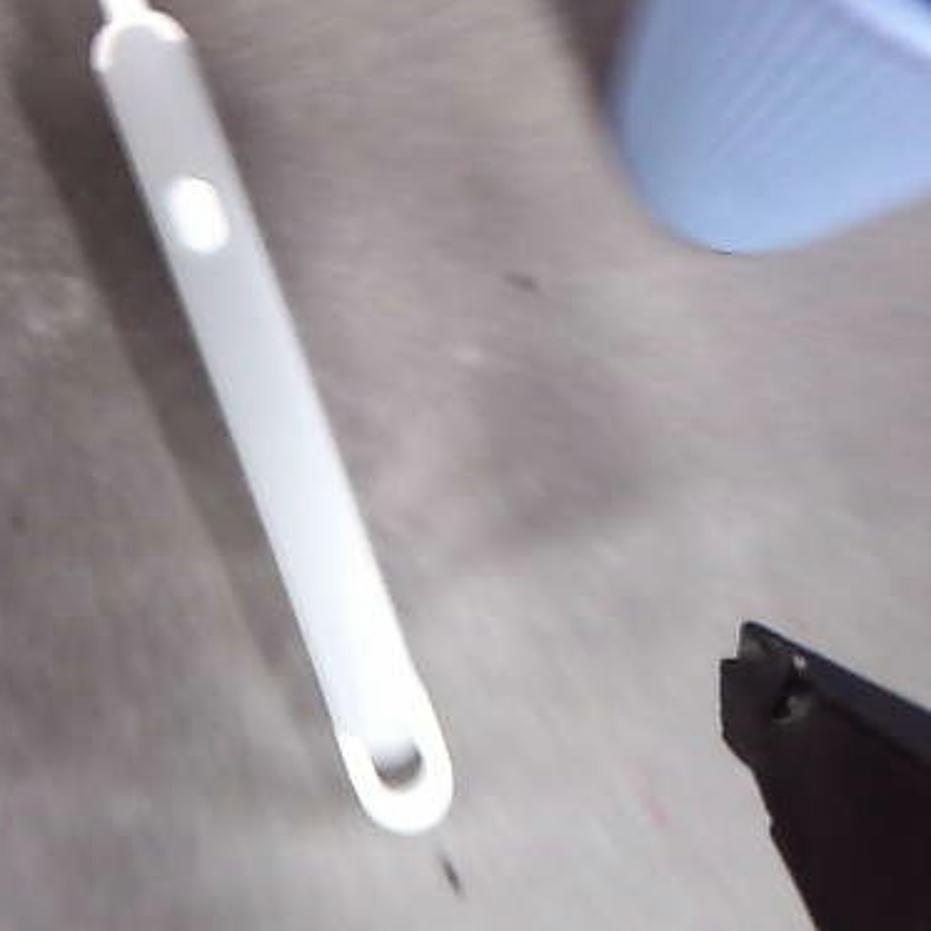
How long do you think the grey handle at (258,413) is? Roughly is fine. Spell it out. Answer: seventeen centimetres
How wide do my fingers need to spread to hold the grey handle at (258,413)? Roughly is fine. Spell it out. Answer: two centimetres
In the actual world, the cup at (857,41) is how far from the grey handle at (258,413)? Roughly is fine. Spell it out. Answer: twelve centimetres
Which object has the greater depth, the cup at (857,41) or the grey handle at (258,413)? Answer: the grey handle
